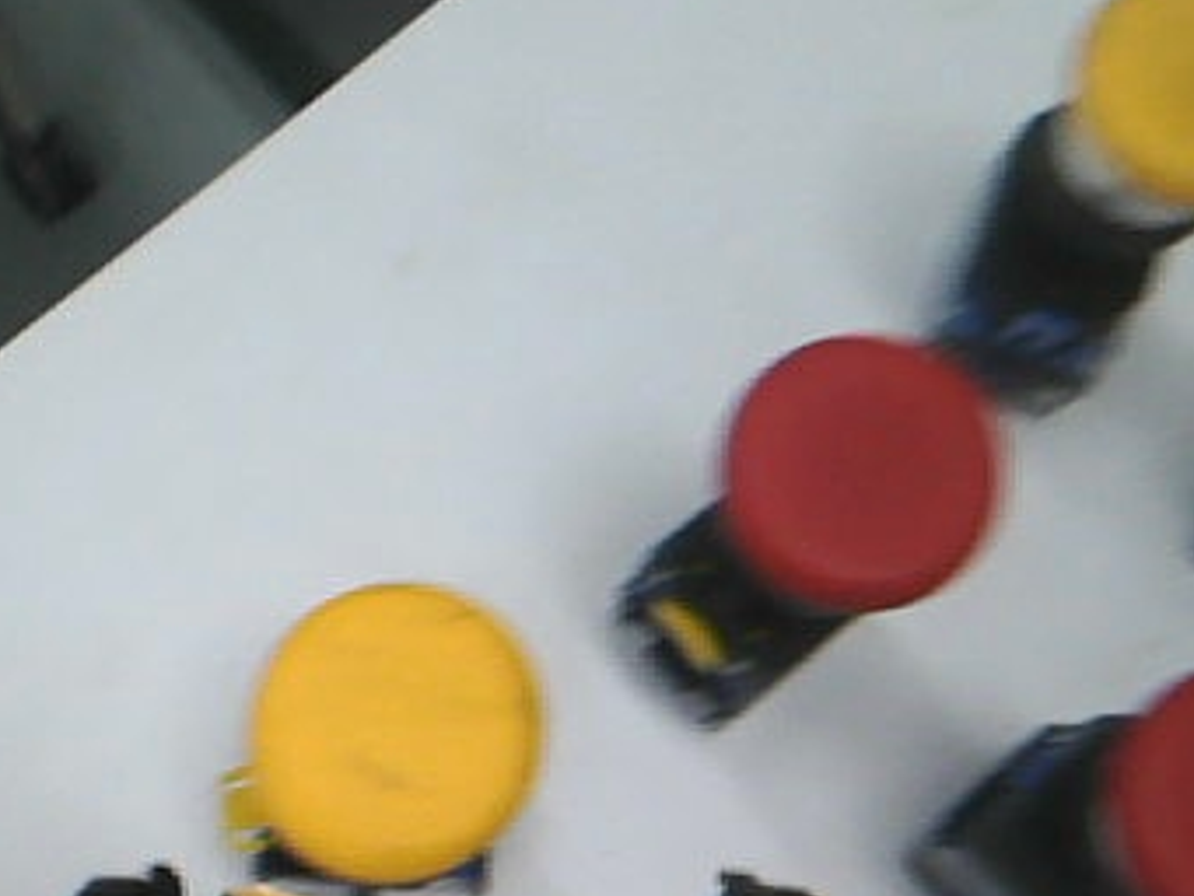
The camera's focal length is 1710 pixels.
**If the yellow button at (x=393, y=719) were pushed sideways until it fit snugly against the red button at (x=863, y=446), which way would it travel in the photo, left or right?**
right

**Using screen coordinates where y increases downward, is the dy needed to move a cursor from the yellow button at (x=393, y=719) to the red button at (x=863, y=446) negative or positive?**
negative

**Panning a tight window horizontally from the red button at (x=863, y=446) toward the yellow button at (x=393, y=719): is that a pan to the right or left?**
left

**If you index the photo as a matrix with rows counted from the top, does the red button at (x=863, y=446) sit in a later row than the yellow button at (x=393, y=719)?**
no

